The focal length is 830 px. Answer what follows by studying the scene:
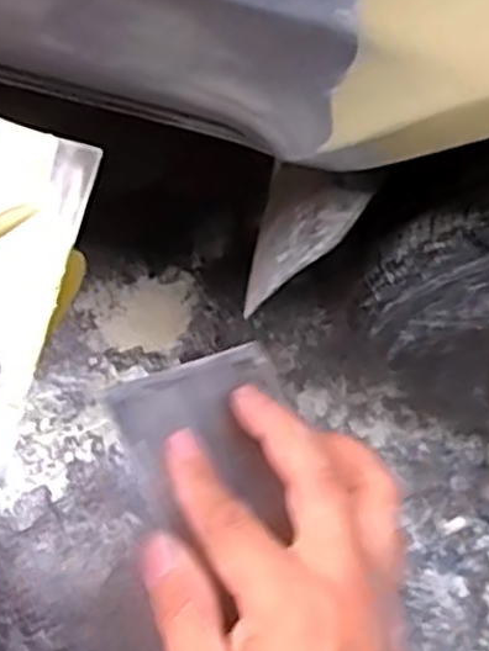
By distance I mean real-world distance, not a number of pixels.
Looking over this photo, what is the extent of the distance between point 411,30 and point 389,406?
57.9cm

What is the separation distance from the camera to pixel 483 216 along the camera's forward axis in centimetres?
43.6

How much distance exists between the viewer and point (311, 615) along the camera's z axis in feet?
0.961

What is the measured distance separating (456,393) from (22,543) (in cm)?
42.0

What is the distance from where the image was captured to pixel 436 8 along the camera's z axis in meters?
0.304

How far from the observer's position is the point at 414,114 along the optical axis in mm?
352

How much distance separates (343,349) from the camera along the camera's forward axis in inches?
34.44

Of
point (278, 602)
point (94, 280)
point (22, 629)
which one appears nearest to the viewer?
point (278, 602)

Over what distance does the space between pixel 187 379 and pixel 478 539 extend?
56.4cm

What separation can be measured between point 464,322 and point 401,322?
5.2 centimetres

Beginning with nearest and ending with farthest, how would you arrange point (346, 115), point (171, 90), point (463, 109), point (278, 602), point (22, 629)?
point (278, 602), point (463, 109), point (346, 115), point (171, 90), point (22, 629)

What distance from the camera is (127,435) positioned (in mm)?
336

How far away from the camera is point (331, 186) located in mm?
518

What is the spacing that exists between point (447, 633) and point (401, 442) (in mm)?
174

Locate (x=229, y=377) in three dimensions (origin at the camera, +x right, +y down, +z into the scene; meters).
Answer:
(-0.007, 0.022, 0.359)

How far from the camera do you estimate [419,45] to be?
12.56 inches

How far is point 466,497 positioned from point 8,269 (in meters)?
0.642

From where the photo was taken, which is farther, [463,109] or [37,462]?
[37,462]

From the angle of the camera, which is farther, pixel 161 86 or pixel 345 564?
pixel 161 86

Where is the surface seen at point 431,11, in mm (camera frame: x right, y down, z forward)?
(71, -119, 306)

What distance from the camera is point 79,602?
78.6 cm

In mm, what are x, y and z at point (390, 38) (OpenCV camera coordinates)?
(58, -114, 323)
